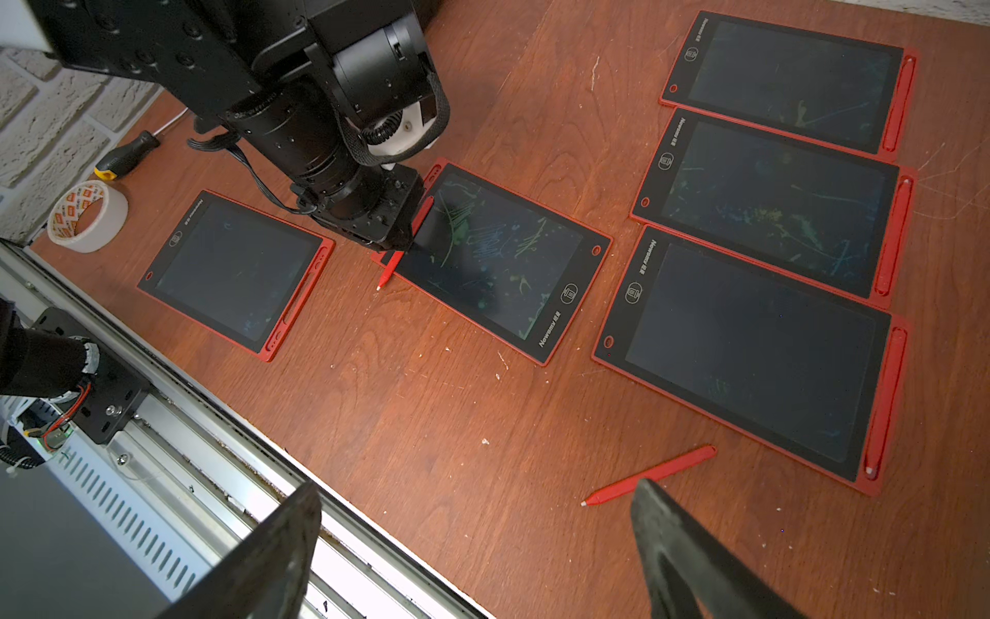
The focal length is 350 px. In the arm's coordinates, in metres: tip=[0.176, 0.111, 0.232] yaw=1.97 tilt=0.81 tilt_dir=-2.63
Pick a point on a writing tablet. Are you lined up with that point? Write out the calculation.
Writing tablet: at (799, 205)
Going straight down, the gripper lands at: (513, 458)
Error right in the picture: about 0.284 m
Error up in the picture: about 0.217 m
Picture right, in the arm's axes = (cos(yaw), sin(yaw)) = (cos(1.97), sin(1.97)) = (-0.389, 0.921)
Picture up, in the arm's axes = (-sin(yaw), cos(yaw)) = (-0.921, -0.389)
Move = error right * picture right + error up * picture up = 0.284 * (-0.389, 0.921) + 0.217 * (-0.921, -0.389) = (-0.310, 0.177) m
Goal = tip + move = (0.176, 0.111) + (-0.310, 0.177) = (-0.134, 0.288) m
Length of the move = sqrt((-0.310)^2 + 0.177^2) = 0.357 m
Lined up (within 0.02 m)? 0.357 >= 0.02, so no
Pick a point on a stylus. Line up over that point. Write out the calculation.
Stylus: at (682, 462)
Going straight down, the gripper lands at: (513, 458)
Error right in the picture: about 0.139 m
Error up in the picture: about -0.001 m
Picture right, in the arm's axes = (cos(yaw), sin(yaw)) = (cos(1.97), sin(1.97)) = (-0.389, 0.921)
Picture up, in the arm's axes = (-sin(yaw), cos(yaw)) = (-0.921, -0.389)
Move = error right * picture right + error up * picture up = 0.139 * (-0.389, 0.921) + (-0.001) * (-0.921, -0.389) = (-0.053, 0.128) m
Goal = tip + move = (0.176, 0.111) + (-0.053, 0.128) = (0.123, 0.239) m
Length of the move = sqrt((-0.053)^2 + 0.128^2) = 0.139 m
Already lined up (within 0.02 m)? 0.139 >= 0.02, so no
